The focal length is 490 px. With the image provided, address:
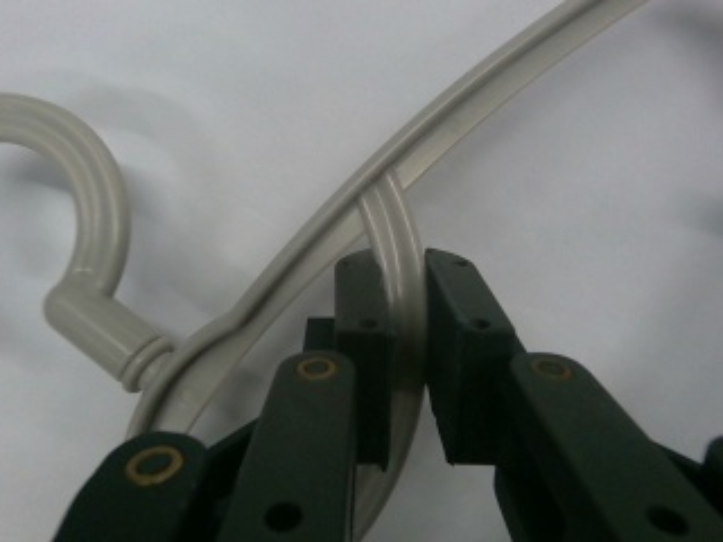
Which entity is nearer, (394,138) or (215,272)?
(394,138)

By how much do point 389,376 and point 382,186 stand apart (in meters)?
0.041

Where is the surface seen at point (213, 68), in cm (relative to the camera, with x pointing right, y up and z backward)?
(-4.1, 5.6, -13.6)

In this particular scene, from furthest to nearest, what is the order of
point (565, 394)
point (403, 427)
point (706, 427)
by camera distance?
point (706, 427), point (403, 427), point (565, 394)

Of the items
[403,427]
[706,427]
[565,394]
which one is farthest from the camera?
[706,427]

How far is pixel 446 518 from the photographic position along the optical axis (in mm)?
122

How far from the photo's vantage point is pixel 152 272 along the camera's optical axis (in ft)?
0.437

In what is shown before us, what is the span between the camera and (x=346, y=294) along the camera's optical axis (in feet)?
0.288

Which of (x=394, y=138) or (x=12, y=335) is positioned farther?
(x=12, y=335)

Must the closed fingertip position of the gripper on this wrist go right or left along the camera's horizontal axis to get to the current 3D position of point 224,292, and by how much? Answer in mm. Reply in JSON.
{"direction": "left", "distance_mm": 44}

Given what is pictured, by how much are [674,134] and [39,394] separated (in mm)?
182

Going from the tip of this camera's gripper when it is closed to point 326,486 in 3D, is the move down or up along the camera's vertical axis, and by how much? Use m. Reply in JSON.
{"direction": "down", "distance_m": 0.017}

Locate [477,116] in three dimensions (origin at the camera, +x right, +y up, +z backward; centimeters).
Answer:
(2.4, 3.2, -10.2)

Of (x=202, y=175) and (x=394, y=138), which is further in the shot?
(x=202, y=175)

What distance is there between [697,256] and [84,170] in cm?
14.6

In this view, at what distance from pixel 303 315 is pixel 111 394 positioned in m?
0.064

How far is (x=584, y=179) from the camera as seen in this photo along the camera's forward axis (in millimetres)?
126

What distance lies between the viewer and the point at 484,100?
10.2 centimetres

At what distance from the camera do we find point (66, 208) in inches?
5.37

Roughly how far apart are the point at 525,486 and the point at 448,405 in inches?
0.68

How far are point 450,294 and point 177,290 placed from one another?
0.263 ft

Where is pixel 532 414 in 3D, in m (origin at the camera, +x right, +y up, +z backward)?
(0.022, -0.019, -0.064)

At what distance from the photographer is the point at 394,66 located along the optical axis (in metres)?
0.132

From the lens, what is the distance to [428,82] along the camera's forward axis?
131mm

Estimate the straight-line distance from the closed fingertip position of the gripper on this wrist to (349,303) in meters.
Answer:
0.029

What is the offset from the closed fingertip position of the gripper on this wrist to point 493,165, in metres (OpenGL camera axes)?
(0.027, 0.034, -0.015)

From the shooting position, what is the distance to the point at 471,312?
8.1cm
